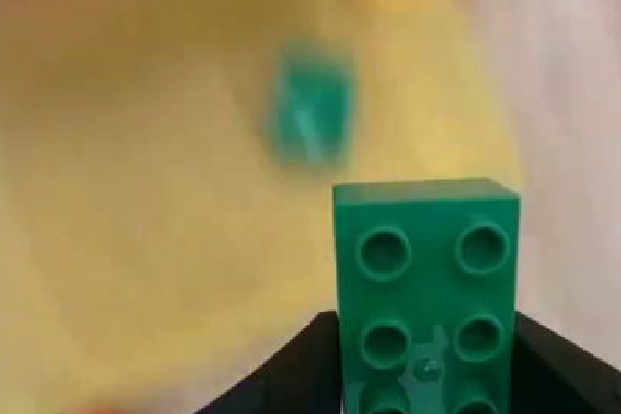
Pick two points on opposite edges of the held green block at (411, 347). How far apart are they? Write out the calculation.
Actual size ~ 2.9 cm
Edge pixels: (342, 350), (510, 344)
Size in the image = sqrt((510 - 342)**2 + (350 - 344)**2) = 168 px
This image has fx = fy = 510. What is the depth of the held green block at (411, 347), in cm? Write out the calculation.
Depth = focal length * actual size / size in the image = 510 * 2.9 / 168 = 8.8 cm
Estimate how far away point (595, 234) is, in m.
0.26
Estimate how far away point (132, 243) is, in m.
0.21
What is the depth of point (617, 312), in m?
0.26
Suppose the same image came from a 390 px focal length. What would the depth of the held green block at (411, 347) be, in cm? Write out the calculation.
Depth = focal length * actual size / size in the image = 390 * 2.9 / 168 = 6.7 cm
